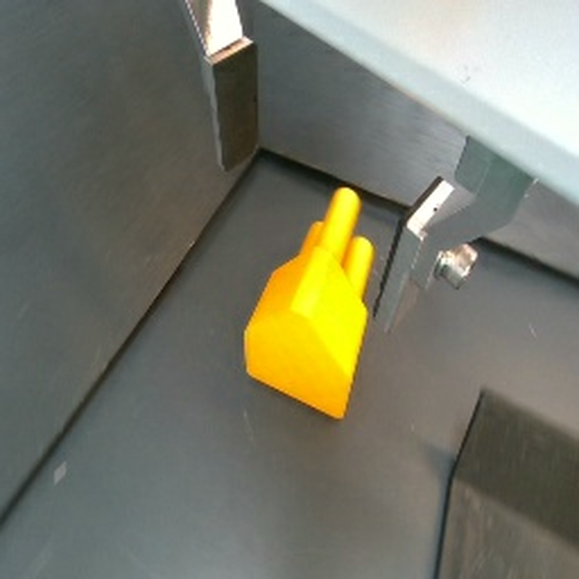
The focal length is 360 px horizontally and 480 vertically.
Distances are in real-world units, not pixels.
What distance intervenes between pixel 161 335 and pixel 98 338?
0.129ft

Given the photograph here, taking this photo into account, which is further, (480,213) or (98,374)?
(98,374)

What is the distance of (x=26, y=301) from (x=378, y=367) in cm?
21.3

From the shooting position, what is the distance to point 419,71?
0.221ft

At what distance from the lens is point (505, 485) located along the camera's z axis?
18.3 centimetres

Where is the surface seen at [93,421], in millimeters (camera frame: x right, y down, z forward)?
(-115, 59, 214)

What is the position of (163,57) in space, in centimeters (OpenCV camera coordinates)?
(-9.1, -13.4, 26.8)

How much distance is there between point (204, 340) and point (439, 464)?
157mm

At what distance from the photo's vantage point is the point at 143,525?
187mm

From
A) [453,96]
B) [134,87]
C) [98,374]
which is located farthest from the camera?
[134,87]

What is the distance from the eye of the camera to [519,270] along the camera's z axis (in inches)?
10.67

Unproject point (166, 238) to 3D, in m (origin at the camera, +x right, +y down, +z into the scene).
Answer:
(-0.085, -0.029, 0.257)

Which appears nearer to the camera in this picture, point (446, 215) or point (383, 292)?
point (446, 215)

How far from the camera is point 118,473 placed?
0.200 metres

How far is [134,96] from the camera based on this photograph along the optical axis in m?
0.250

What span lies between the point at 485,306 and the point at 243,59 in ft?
0.691

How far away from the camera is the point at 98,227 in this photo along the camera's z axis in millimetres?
226

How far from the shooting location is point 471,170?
9.6cm

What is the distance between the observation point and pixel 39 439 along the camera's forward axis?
0.644 ft

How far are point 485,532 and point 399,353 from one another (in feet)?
0.288

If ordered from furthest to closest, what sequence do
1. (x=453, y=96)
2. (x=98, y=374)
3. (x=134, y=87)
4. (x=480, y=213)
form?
(x=134, y=87) > (x=98, y=374) > (x=480, y=213) > (x=453, y=96)

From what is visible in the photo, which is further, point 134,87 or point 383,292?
point 134,87
